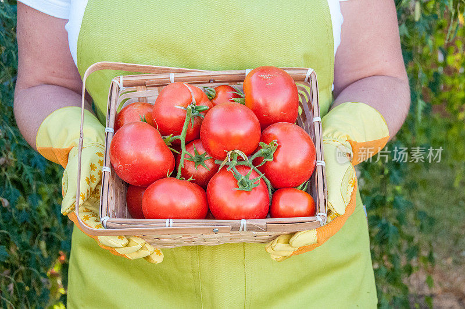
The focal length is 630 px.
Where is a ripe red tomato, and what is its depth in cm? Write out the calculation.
Pixel: (174, 200)
Edges: (142, 199), (206, 201)
Apparent size = sqrt((206 - 142)^2 + (201 - 199)^2) = 64 px
Actual size ≈ 7.2 cm
Depth = focal length * actual size / apparent size = 630 * 7.2 / 64 = 70.9 cm
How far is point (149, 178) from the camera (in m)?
0.730
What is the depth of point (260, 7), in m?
0.802
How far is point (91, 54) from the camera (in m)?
0.813
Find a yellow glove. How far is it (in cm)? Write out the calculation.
Pixel: (340, 161)
Edges: (282, 260), (369, 106)
Apparent size = sqrt((369 - 282)^2 + (260 - 106)^2) = 177 px
Actual size ≈ 22.1 cm
Depth = focal length * actual size / apparent size = 630 * 22.1 / 177 = 78.7 cm
